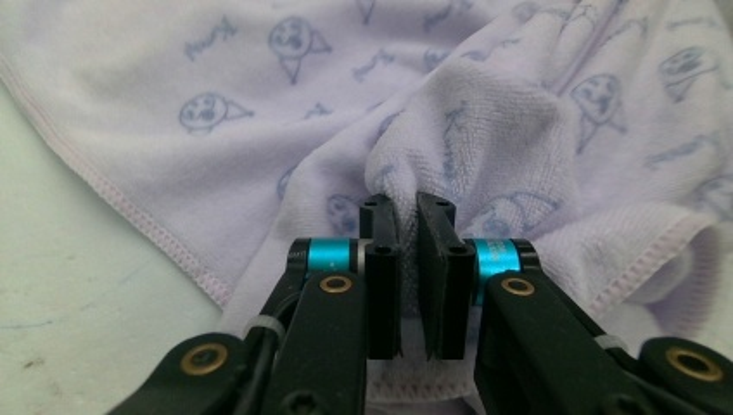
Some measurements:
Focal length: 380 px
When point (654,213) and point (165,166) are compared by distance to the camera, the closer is point (654,213).
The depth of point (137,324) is 12 centimeters.
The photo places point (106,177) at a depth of 14 centimeters.
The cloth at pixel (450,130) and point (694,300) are 9 centimeters apart.
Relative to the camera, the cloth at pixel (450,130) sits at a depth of 13 centimeters.
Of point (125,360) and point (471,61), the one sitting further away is point (471,61).
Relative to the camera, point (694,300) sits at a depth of 11 centimeters.
